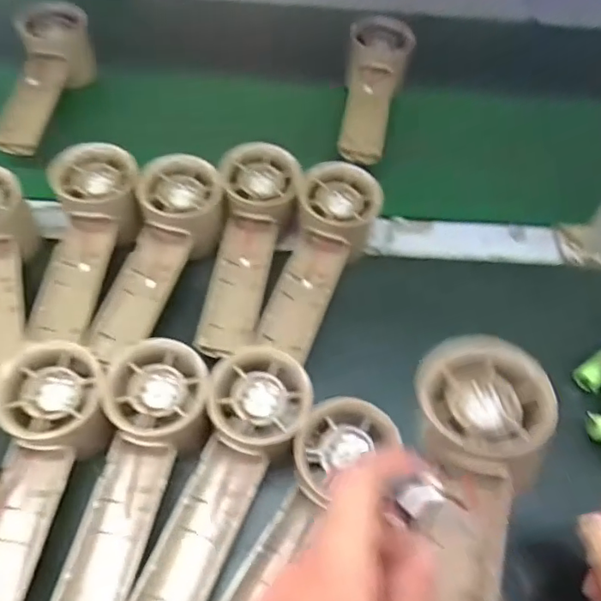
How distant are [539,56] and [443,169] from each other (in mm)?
150

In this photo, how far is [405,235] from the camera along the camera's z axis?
438 millimetres

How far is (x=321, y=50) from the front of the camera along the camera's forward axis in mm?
554

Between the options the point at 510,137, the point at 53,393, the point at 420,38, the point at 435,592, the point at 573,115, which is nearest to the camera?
the point at 435,592

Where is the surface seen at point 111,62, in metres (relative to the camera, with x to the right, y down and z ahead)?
(-0.199, -0.250, 0.571)

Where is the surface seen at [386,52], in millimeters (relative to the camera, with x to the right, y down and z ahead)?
(79, -227, 504)

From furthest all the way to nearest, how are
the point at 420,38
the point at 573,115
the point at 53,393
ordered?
the point at 420,38 → the point at 573,115 → the point at 53,393

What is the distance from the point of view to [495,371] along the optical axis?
0.847 feet

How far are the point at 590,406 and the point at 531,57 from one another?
354 mm

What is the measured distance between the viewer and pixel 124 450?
1.002ft

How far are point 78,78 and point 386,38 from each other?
28.4cm

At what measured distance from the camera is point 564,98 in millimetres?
516

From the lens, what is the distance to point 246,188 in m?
0.391

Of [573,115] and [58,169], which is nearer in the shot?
[58,169]

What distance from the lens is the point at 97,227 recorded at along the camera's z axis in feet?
1.248

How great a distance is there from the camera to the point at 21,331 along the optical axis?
1.133 feet

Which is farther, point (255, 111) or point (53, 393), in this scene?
point (255, 111)

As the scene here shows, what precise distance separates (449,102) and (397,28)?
0.147 meters

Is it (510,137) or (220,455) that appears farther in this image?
(510,137)

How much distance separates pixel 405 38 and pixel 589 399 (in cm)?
34.8

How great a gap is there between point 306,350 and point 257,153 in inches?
5.94

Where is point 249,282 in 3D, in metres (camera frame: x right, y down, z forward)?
(-0.035, -0.012, 0.375)

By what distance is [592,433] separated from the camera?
358mm
